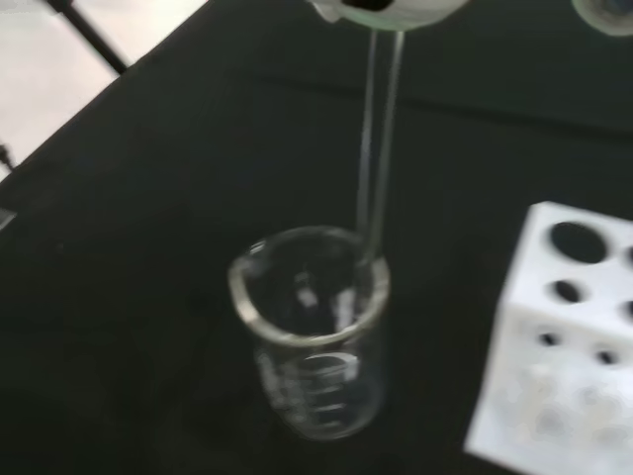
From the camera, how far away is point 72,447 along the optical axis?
333mm

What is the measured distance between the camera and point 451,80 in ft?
1.82

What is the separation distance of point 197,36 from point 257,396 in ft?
1.47

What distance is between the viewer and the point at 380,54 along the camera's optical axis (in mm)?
598

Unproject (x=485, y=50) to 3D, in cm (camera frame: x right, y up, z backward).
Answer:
(15.9, 18.1, -58.6)

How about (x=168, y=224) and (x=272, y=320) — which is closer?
(x=272, y=320)

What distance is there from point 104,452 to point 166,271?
0.424 feet

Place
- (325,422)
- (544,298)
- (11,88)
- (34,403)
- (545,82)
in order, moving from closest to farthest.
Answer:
1. (544,298)
2. (325,422)
3. (34,403)
4. (545,82)
5. (11,88)

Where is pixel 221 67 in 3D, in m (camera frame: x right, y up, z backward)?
(-0.098, 0.171, -0.606)

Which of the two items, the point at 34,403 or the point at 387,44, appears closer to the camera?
the point at 34,403

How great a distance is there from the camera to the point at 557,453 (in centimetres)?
30.6

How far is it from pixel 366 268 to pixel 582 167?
0.835ft

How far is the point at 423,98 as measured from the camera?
1.769ft

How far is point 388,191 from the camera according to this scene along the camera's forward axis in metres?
0.46

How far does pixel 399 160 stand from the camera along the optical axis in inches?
18.97

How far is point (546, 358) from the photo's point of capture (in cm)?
34.2

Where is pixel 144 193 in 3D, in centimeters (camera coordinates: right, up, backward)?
(-13.8, 3.6, -47.9)

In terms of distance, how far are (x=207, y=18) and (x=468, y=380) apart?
51.8 centimetres

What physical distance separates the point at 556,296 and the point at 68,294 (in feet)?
1.01

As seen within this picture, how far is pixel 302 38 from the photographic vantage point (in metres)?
0.63

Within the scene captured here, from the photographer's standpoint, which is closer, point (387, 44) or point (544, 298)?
point (544, 298)

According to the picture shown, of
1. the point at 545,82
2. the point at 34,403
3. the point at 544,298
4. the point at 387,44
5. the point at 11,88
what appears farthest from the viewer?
the point at 11,88

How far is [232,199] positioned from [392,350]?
181mm
